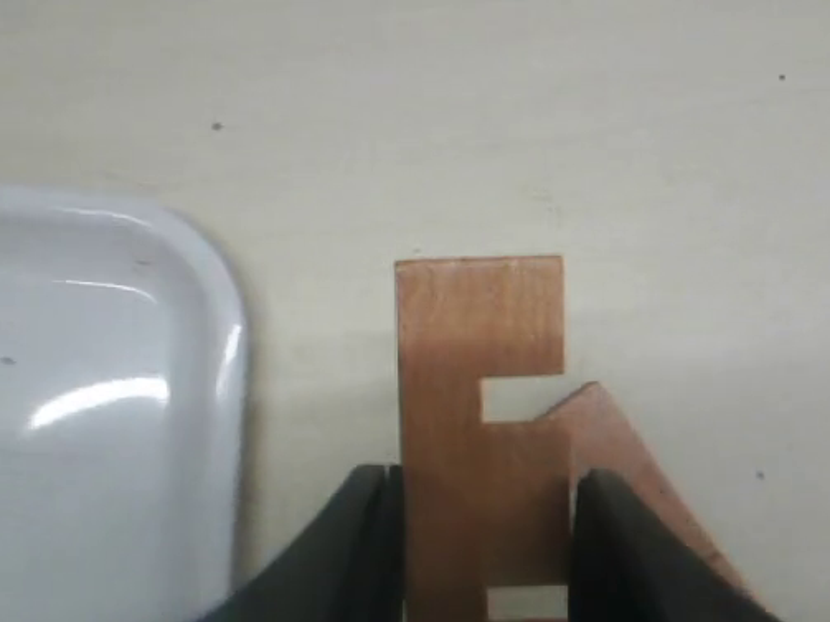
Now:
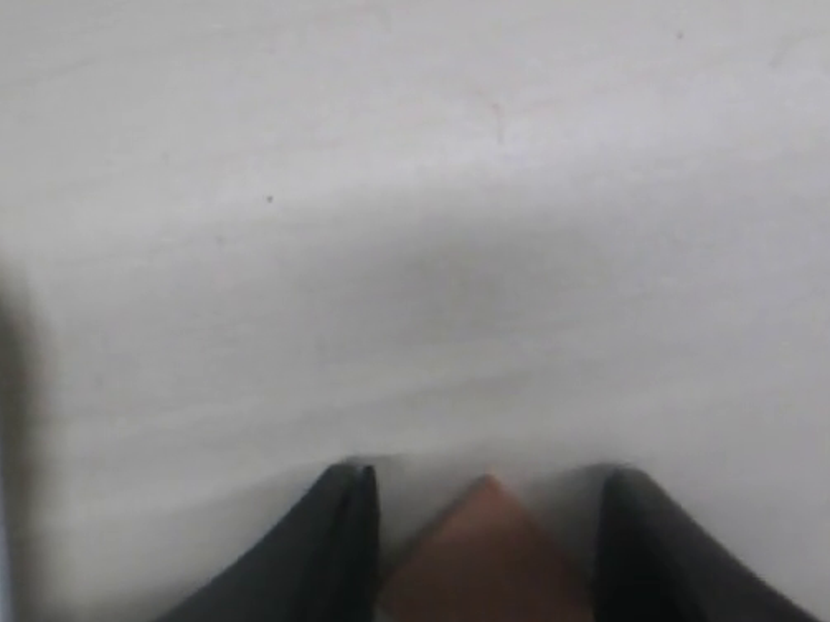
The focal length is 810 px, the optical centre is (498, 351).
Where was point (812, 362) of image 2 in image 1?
[750, 384]
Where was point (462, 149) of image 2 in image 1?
[544, 237]
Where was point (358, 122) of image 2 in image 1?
[483, 216]
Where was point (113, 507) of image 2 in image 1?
[303, 437]
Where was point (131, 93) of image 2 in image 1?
[351, 187]
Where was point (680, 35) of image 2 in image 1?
[678, 184]
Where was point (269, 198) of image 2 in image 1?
[425, 255]
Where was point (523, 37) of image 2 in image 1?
[586, 176]
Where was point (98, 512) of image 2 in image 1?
[293, 439]
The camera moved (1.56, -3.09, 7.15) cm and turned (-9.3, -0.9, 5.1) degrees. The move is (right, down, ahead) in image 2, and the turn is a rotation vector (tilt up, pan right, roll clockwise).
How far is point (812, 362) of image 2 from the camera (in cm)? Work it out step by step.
Same point in image 1: (750, 384)
Lens distortion: small
Without the rotation = (750, 384) rotated by (9.3, 0.9, -5.1) degrees = (762, 228)
Disparity in y = 228 - 362 = -134 px
Pixels from centre = 228 - 351 = -123 px
Depth = (focal length · move down - pixels from centre · move ahead) / disparity = (810 · (-3.09) - (-123) · 7.15) / (-134) = (-2502.9 - (-879.45)) / (-134) = -1623.45 / (-134) = 12.1 cm
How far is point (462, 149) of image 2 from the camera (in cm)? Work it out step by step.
Same point in image 1: (544, 237)
Lens distortion: small
Without the rotation = (544, 237) rotated by (9.3, 0.9, -5.1) degrees = (542, 94)
Disparity in x = 542 - 462 = 80 px
Pixels from centre = 542 - 498 = 44 px
Depth = (focal length · move right - pixels from centre · move ahead) / disparity = (810 · 1.56 - 44 · 7.15) / 80 = (1263.6 - 314.6) / 80 = 949 / 80 = 11.9 cm
